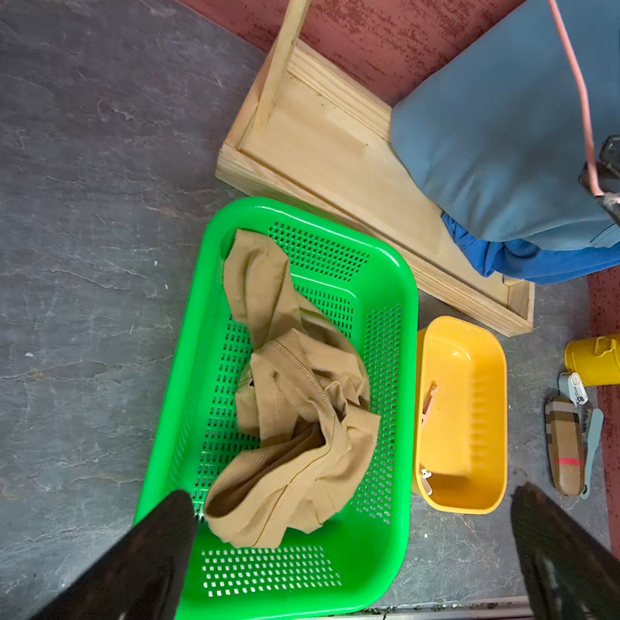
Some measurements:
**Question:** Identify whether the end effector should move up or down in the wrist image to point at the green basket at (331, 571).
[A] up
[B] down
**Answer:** B

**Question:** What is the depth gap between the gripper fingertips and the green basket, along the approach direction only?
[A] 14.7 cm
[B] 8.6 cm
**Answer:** A

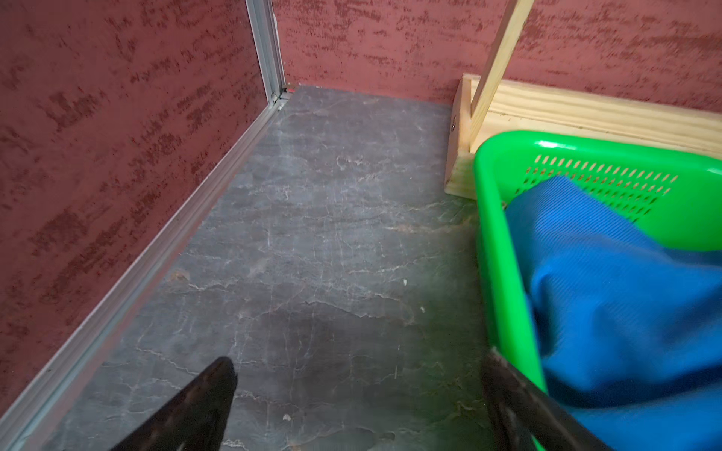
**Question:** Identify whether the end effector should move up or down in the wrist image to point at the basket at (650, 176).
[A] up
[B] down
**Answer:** A

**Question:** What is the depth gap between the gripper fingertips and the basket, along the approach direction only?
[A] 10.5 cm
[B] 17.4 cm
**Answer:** B

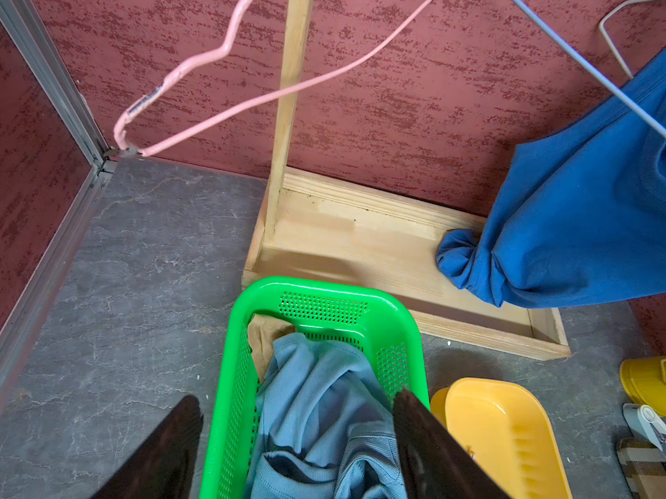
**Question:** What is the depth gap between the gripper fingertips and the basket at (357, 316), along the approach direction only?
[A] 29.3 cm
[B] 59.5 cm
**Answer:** A

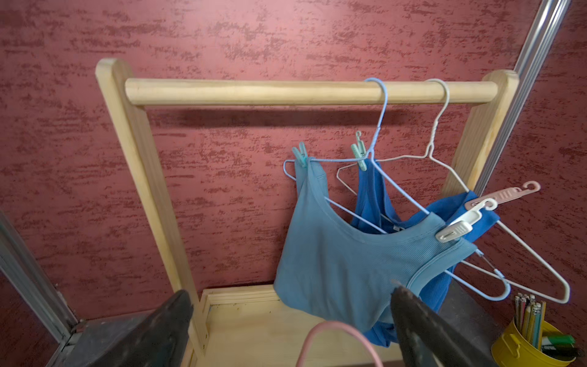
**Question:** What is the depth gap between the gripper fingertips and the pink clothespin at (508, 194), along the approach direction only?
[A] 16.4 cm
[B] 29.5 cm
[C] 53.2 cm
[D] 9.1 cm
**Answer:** A

